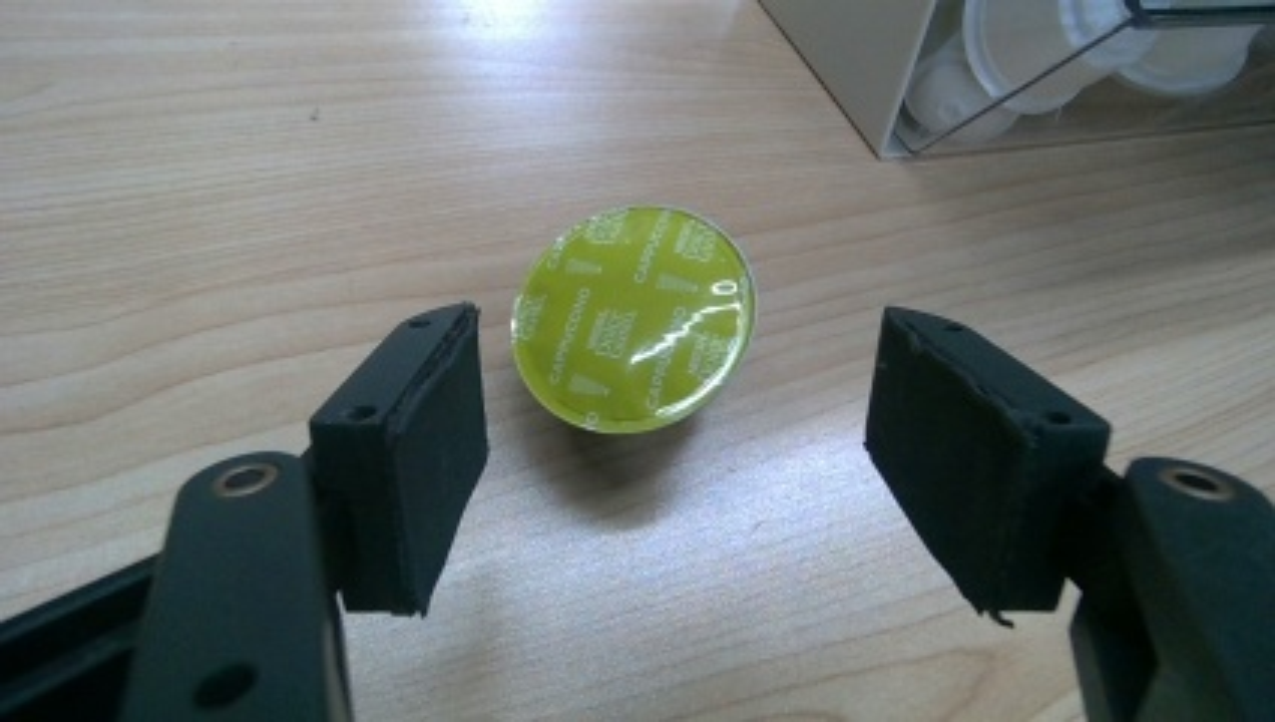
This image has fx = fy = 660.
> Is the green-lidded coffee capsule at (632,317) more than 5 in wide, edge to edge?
no
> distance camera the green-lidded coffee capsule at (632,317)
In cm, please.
The green-lidded coffee capsule at (632,317) lies at roughly 13.1 cm from the camera.
